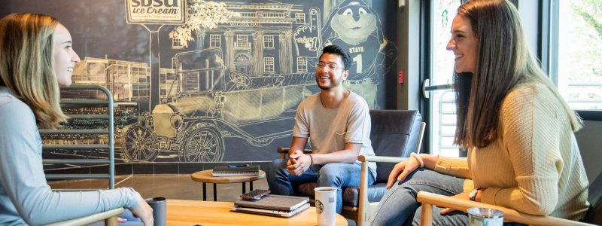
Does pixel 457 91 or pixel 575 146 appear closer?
pixel 575 146

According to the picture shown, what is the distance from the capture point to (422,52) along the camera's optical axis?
5008 mm

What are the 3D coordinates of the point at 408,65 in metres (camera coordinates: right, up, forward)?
(1.15, 0.51, 5.04)

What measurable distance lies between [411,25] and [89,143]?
3.75 metres

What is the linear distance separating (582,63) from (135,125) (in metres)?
4.37

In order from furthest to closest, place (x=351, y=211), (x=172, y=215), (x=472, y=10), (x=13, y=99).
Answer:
(x=351, y=211), (x=172, y=215), (x=472, y=10), (x=13, y=99)

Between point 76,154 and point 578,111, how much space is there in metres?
4.84

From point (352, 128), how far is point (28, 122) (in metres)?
1.91

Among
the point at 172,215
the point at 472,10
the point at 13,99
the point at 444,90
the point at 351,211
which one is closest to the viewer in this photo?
the point at 13,99

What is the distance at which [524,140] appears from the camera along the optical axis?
4.49ft

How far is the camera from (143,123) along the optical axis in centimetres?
532

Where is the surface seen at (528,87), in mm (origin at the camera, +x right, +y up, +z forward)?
(693, 77, 1432)

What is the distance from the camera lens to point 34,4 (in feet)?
16.4

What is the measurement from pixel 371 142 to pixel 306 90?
7.54 feet

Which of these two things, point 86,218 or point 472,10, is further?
point 472,10

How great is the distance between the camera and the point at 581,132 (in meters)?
2.20

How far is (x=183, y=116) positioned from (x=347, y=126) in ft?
9.66

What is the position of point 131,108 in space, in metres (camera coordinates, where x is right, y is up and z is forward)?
(-1.91, 0.05, 5.29)

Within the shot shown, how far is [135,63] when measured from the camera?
17.2ft

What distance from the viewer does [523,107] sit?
4.59 ft

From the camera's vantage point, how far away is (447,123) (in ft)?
15.5

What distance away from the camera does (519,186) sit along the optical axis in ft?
4.58

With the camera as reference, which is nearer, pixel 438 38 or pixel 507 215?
pixel 507 215
